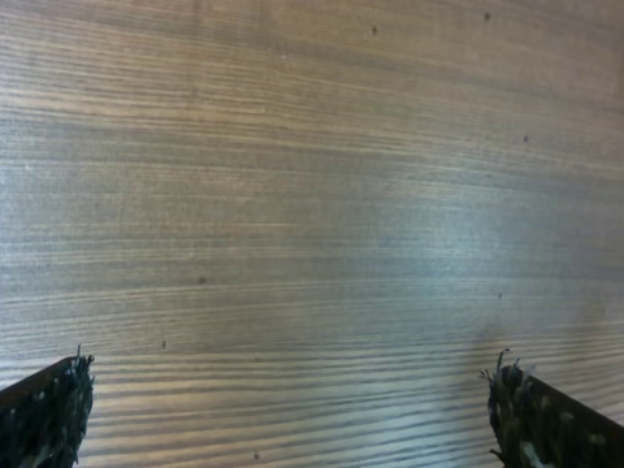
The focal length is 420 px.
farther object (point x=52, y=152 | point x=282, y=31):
point x=282, y=31
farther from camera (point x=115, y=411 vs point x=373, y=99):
point x=373, y=99
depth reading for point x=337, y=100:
0.253 m
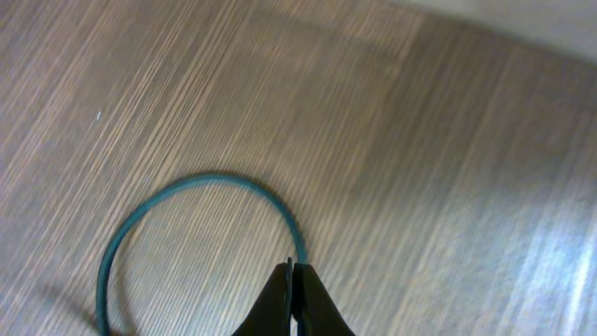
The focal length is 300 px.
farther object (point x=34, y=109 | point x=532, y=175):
point x=34, y=109
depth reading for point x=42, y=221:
0.179 m
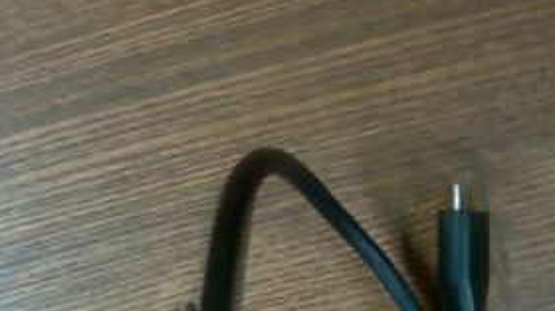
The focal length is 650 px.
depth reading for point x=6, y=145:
0.188 m
